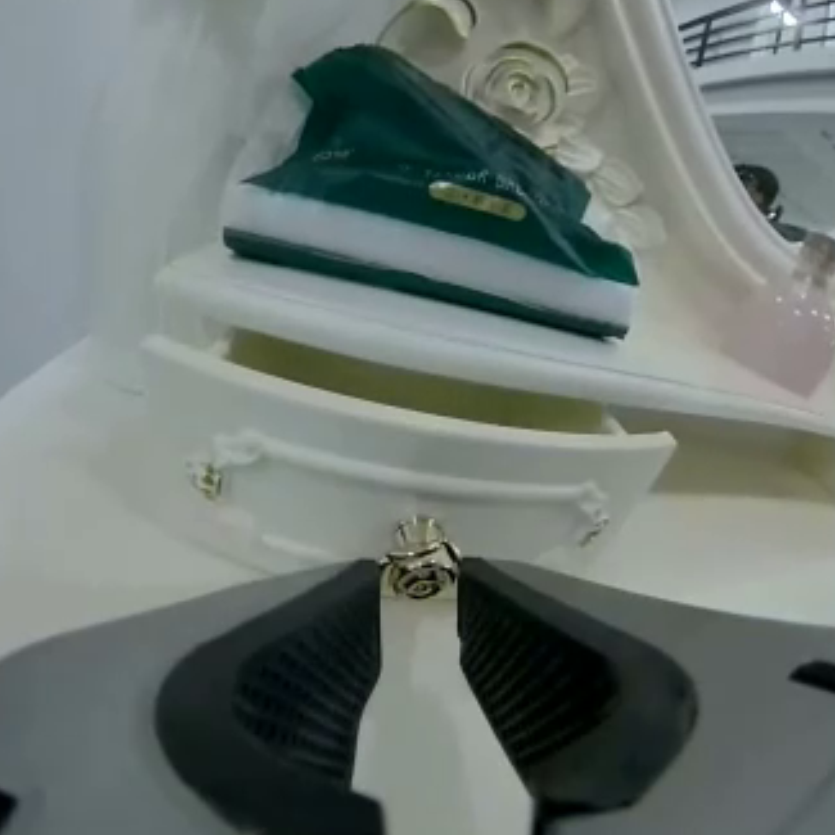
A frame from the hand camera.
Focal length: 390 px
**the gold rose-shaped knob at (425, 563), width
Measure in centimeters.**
about 2.1cm

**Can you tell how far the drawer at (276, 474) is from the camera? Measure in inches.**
about 4.1in

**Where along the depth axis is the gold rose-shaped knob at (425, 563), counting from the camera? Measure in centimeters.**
about 10.5cm

